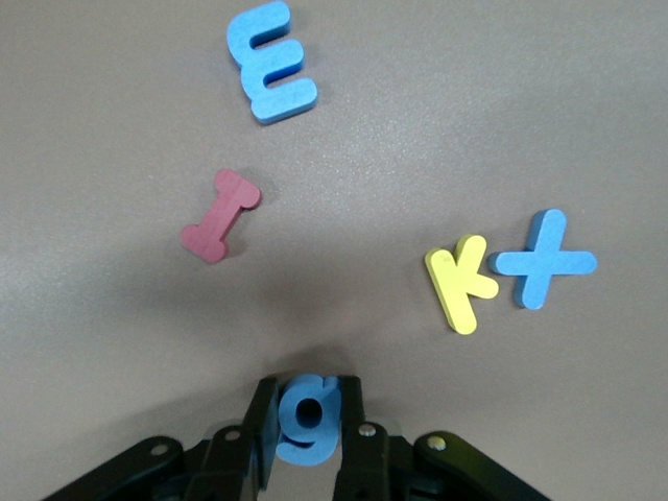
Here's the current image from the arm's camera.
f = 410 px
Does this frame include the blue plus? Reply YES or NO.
YES
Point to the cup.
I can't spot any cup.
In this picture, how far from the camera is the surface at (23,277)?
147 millimeters
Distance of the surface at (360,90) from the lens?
147 millimeters
